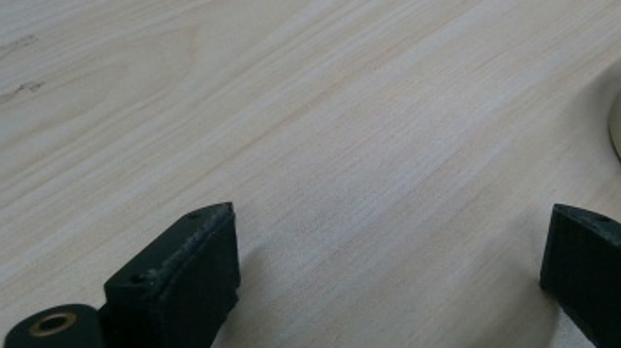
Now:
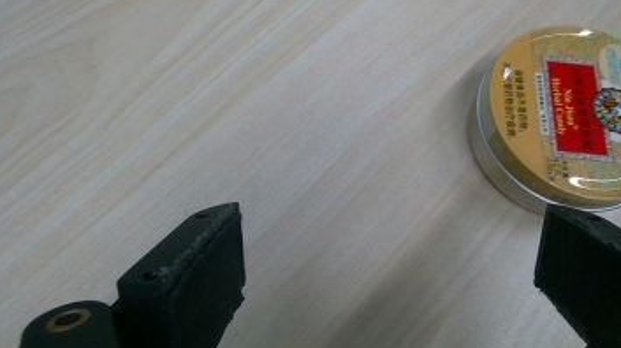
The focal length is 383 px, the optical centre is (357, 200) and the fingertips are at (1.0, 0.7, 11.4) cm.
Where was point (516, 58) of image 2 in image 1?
out of view
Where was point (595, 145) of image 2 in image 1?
out of view
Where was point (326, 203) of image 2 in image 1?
[440, 200]
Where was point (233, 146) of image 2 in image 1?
[332, 132]
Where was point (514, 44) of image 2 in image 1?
out of view
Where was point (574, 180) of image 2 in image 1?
out of view
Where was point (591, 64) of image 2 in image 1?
out of view
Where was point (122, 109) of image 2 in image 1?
[216, 89]
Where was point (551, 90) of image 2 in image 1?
out of view
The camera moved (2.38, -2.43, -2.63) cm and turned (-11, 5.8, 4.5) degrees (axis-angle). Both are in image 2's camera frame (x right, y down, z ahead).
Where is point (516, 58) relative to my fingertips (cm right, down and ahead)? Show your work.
Match in image 1: out of view, so can't triangulate
Depth by eye ≈ 13.7 cm
Right of the camera = (x - centre x) · depth / focal length = (516 - 357) · 13.7 / 383 = 5.7 cm
Down from the camera = (y - centre y) · depth / focal length = (58 - 200) · 13.7 / 383 = -5.1 cm
Offset = (right, down, depth) - fingertips = (5.7, -5.1, 13.7) - (1.0, 0.7, 11.4) = (4.7, -5.8, 2.3) cm
Would the fingertips close on that exact spot? no
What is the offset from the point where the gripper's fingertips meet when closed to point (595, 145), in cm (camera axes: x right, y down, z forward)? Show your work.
Match in image 1: out of view, so can't triangulate
Depth by eye ≈ 12.8 cm
Right of the camera = (x - centre x) · depth / focal length = (595 - 357) · 12.8 / 383 = 8.0 cm
Down from the camera = (y - centre y) · depth / focal length = (145 - 200) · 12.8 / 383 = -1.8 cm
Offset = (right, down, depth) - fingertips = (8.0, -1.8, 12.8) - (1.0, 0.7, 11.4) = (7.0, -2.5, 1.4) cm
Would the fingertips close on that exact spot? no
